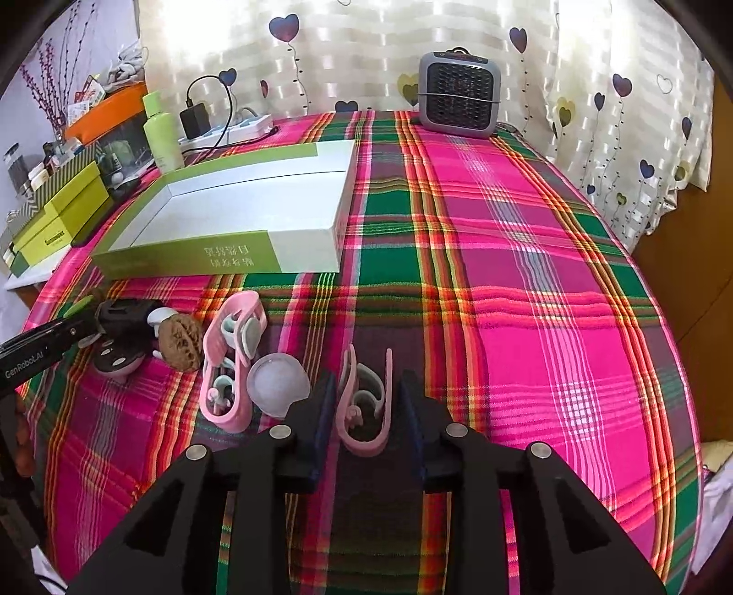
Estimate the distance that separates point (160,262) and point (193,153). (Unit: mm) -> 379 millimetres
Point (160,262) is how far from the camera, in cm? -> 17.2 centimetres
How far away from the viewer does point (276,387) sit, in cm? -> 11.2 centimetres
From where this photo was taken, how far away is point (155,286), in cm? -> 17.9 centimetres
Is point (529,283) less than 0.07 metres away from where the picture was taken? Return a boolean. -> false
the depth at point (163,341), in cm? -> 11.7 centimetres
